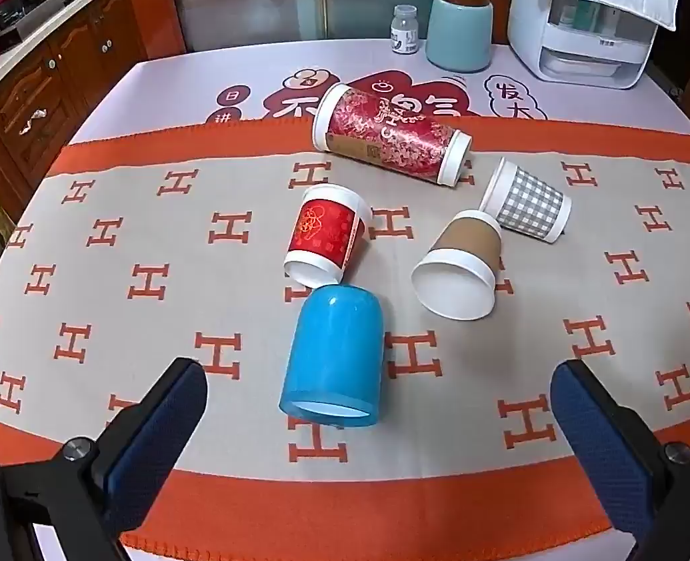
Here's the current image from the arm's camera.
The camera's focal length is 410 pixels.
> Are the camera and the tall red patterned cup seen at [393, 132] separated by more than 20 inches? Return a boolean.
False
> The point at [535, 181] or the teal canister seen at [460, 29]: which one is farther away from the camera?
Checking the point at [535, 181] against the teal canister seen at [460, 29], the farther from the camera turns out to be the teal canister seen at [460, 29].
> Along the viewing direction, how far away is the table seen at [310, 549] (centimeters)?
The table seen at [310, 549] appears at a camera distance of 27.0 centimeters.
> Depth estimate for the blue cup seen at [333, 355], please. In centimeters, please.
The blue cup seen at [333, 355] lies at roughly 29.7 centimeters from the camera.
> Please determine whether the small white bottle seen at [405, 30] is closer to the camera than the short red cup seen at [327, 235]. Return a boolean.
False
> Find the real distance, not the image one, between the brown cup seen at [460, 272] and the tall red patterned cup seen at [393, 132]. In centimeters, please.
The brown cup seen at [460, 272] and the tall red patterned cup seen at [393, 132] sit about 18.7 centimeters from each other.
